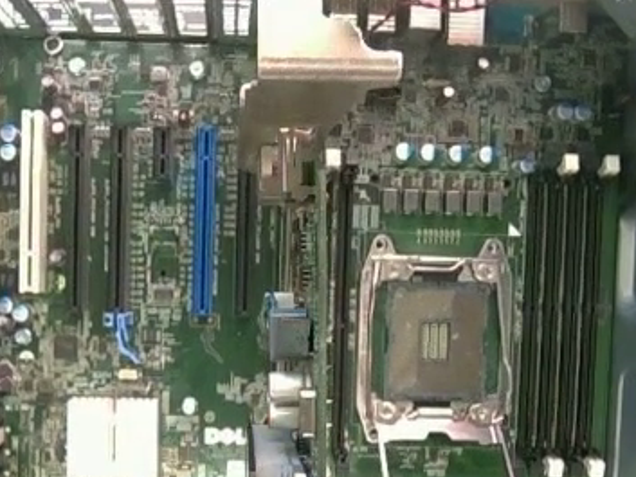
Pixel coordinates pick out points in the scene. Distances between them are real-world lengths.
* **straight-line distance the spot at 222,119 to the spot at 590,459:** 24.4 centimetres.
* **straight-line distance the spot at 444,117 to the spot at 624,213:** 10.2 centimetres.
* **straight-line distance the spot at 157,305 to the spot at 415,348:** 12.9 centimetres.
